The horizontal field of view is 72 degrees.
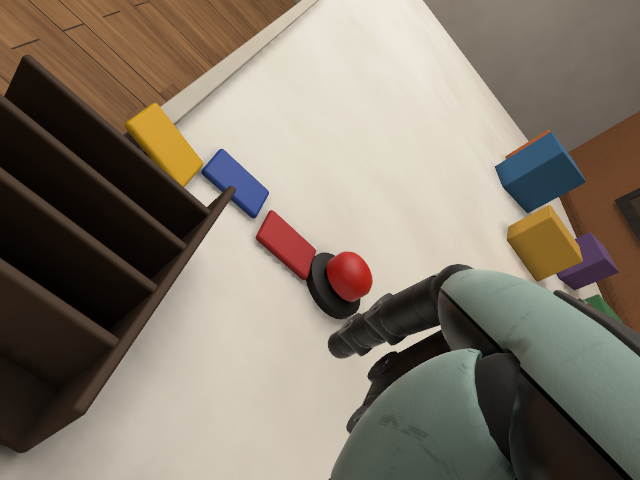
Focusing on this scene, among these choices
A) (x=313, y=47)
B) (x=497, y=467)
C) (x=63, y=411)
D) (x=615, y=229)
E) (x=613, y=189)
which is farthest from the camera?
(x=613, y=189)

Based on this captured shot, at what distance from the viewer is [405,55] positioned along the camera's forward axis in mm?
1346

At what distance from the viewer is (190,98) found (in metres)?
0.450

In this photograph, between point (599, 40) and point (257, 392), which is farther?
point (599, 40)

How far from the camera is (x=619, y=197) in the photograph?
2.133 meters

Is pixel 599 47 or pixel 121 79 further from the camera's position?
pixel 599 47

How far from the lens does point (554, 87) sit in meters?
3.706

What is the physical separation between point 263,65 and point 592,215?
212.4 cm

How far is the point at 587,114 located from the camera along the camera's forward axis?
3.783 meters

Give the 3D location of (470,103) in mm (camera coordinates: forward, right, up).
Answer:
(1790, 618, 560)

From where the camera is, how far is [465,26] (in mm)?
3564

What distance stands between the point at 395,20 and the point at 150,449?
1.568 meters

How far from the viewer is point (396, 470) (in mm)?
72

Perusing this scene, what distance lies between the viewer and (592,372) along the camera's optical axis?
0.061 metres

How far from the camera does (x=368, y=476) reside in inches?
2.94

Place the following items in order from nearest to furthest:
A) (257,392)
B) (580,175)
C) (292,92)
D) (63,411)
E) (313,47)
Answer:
1. (63,411)
2. (257,392)
3. (292,92)
4. (313,47)
5. (580,175)

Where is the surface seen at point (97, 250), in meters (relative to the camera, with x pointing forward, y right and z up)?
(0.219, -0.112, -0.005)

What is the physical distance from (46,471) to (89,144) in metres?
0.185

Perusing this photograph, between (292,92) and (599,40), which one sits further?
(599,40)

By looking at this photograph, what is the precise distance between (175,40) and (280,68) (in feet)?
5.852

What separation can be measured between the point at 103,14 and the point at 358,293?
199.6 cm

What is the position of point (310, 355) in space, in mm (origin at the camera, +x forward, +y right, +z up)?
(407, -9, -108)

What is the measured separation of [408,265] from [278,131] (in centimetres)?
27.0
